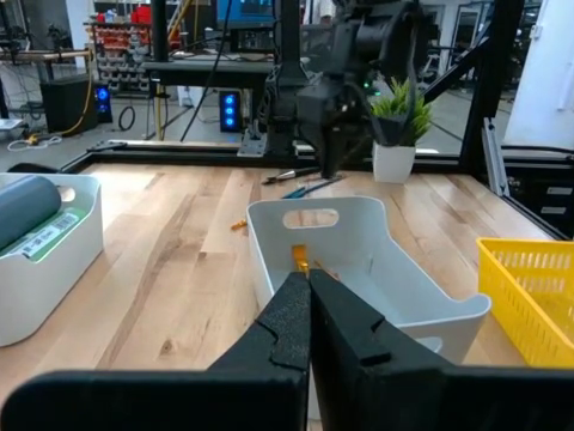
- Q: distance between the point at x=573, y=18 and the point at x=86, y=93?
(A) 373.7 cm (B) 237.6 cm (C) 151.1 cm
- A
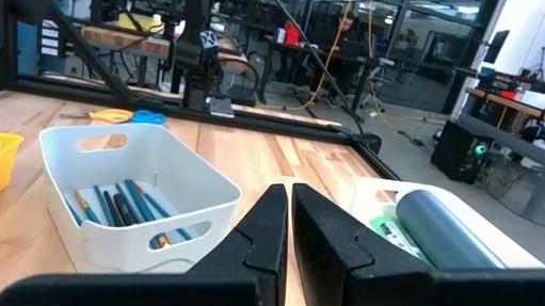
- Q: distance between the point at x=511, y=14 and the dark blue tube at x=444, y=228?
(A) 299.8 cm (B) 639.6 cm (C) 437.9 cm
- C
